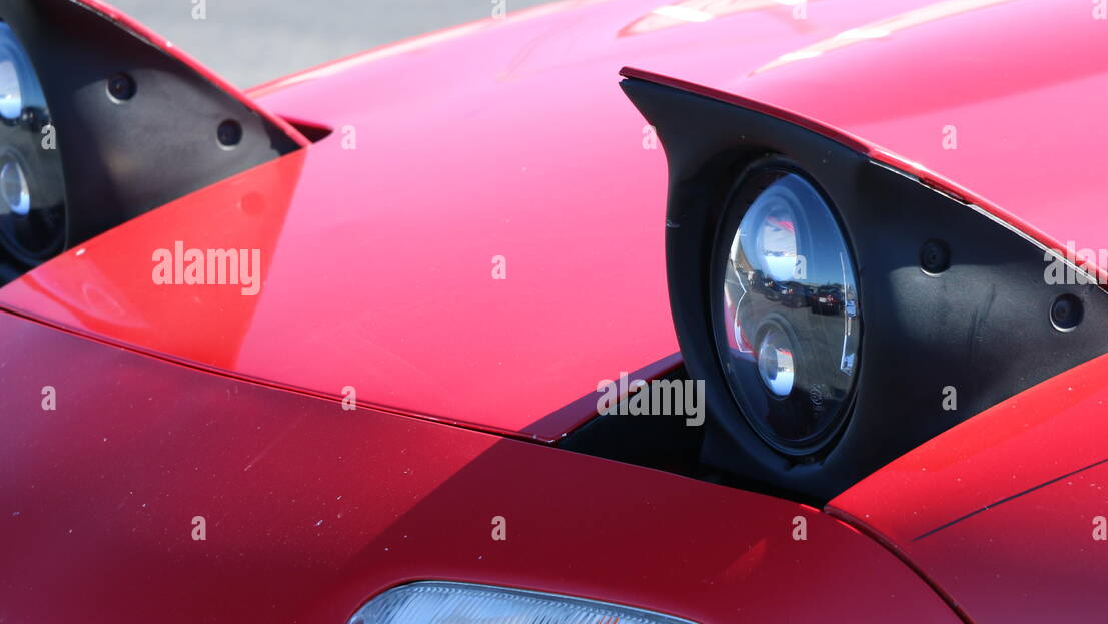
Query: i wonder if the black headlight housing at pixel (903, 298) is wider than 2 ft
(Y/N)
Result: N
